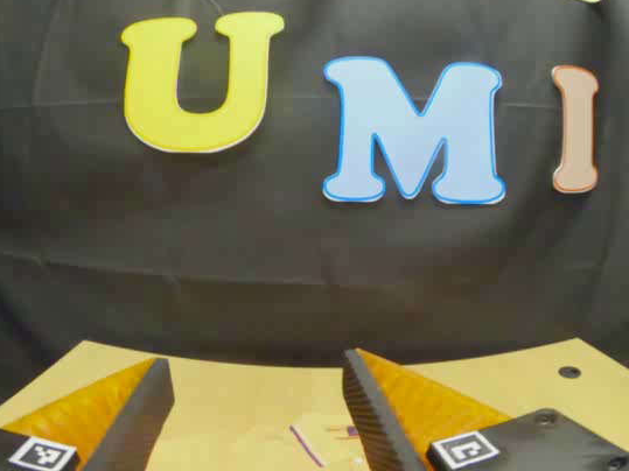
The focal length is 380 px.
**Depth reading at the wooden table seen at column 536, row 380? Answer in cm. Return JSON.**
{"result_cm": 58.5}

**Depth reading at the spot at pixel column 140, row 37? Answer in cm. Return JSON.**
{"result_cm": 62.2}

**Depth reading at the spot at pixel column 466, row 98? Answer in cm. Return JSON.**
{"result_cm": 66.2}

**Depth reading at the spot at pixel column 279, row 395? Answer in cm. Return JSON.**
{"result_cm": 58.6}

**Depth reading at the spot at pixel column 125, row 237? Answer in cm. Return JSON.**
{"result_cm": 68.1}

